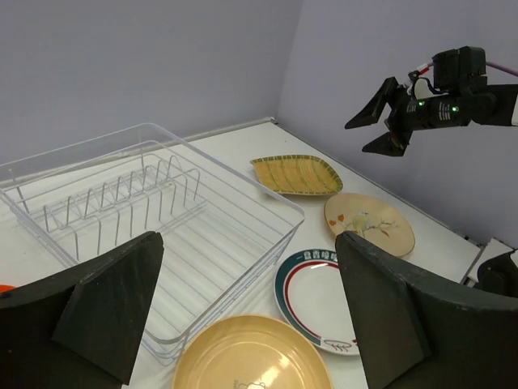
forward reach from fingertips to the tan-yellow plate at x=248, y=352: 28 millimetres
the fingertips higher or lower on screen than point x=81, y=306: higher
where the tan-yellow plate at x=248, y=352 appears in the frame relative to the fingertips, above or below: below
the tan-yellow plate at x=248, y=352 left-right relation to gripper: left
